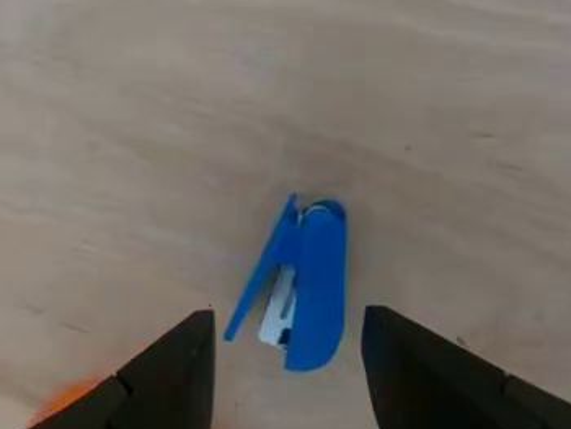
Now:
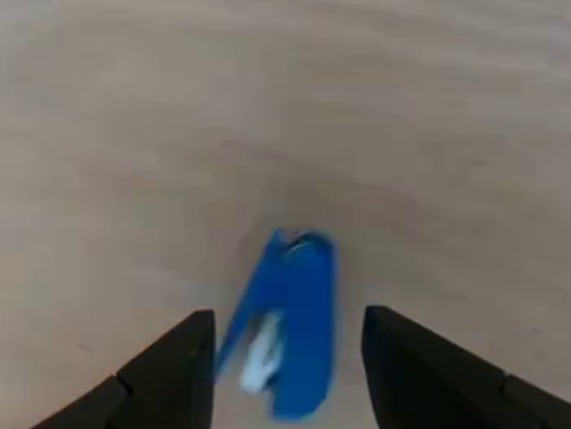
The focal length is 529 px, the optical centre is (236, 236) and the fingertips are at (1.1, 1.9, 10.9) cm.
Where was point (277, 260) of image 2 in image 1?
[293, 223]
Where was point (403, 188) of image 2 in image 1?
[413, 159]
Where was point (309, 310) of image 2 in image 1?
[322, 272]
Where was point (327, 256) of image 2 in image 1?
[341, 222]
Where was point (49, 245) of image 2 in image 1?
[80, 210]
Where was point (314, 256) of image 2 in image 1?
[328, 221]
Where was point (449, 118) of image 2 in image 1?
[457, 94]
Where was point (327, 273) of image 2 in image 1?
[340, 238]
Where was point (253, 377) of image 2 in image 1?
[271, 329]
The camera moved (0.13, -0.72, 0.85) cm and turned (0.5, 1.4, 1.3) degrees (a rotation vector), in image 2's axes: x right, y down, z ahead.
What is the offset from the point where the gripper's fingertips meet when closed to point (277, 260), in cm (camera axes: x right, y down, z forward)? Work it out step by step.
Same point in image 1: (293, 223)
Lens distortion: small
Corrected for the turn = (293, 223) rotated by (-0.5, -1.4, -1.3) degrees = (280, 227)
Parallax in y = 227 − 260 = -33 px
Pixels from centre = 227 − 236 = -9 px
Depth = (focal length × move down − pixels from centre × move ahead) / parallax = (529 × (-0.72) − (-9) × 0.85) / (-33) = (-380.88 − (-7.65)) / (-33) = -373.23 / (-33) = 11.3 cm
Right of the camera = (x − centre x) × depth / focal length = (277 − 236) × 11.3 / 529 = 0.9 cm
Down from the camera = (y − centre y) × depth / focal length = (260 − 236) × 11.3 / 529 = 0.5 cm
From the fingertips = (right, down, depth) − fingertips = (0.9, 0.5, 11.3) − (1.1, 1.9, 10.9) = (-0.2, -1.4, 0.4) cm
Between the fingers? maybe
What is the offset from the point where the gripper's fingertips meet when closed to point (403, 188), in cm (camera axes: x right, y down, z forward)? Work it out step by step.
Same point in image 1: (413, 159)
Lens distortion: small
Corrected for the turn = (413, 159) rotated by (-0.5, -1.4, -1.3) degrees = (397, 160)
Parallax in y = 160 − 188 = -28 px
Pixels from centre = 160 − 236 = -76 px
Depth = (focal length × move down − pixels from centre × move ahead) / parallax = (529 × (-0.72) − (-76) × 0.85) / (-28) = (-380.88 − (-64.6)) / (-28) = -316.28 / (-28) = 11.3 cm
Right of the camera = (x − centre x) × depth / focal length = (403 − 236) × 11.3 / 529 = 3.6 cm
Down from the camera = (y − centre y) × depth / focal length = (188 − 236) × 11.3 / 529 = -1.0 cm
From the fingertips = (right, down, depth) − fingertips = (3.6, -1.0, 11.3) − (1.1, 1.9, 10.9) = (2.5, -2.9, 0.4) cm
Between the fingers? no
